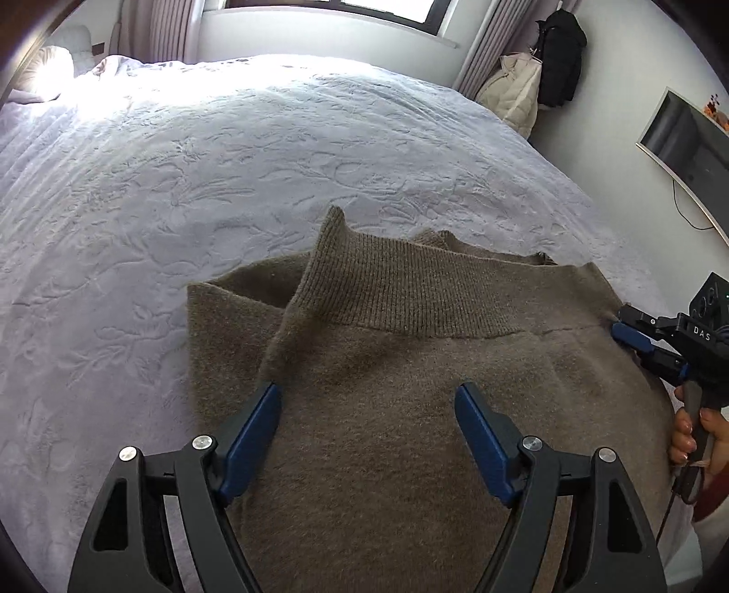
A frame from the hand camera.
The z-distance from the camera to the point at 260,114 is 0.314 m.
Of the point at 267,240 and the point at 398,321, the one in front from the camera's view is the point at 398,321.
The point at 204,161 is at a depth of 0.219 m.
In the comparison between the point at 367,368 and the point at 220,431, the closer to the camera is the point at 220,431.
